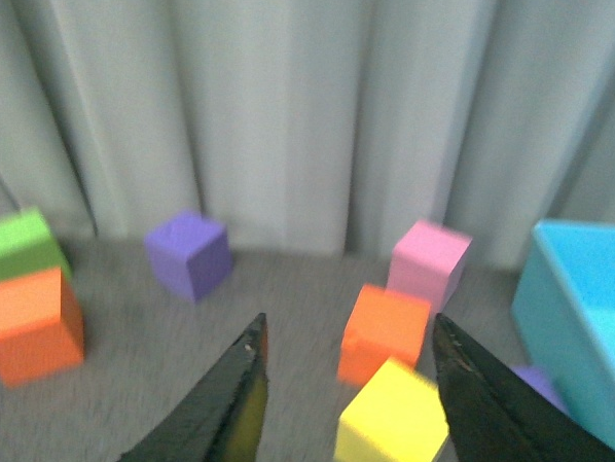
does point <314, 116> exceed 21cm in distance from the camera
Yes
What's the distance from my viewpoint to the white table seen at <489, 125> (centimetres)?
I can't find the white table in this picture.
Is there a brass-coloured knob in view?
No
Where in the image do you see a yellow block, and how far from the camera (in centimetres)?
<391, 426>, 25.1cm
